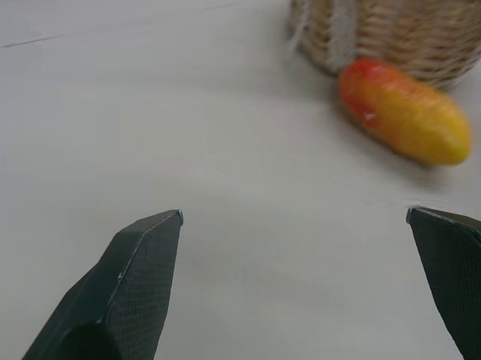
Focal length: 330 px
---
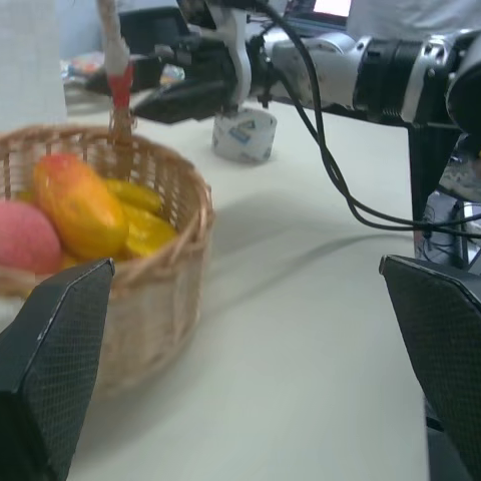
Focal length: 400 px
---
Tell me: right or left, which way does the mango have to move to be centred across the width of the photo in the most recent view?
right

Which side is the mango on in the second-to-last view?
right

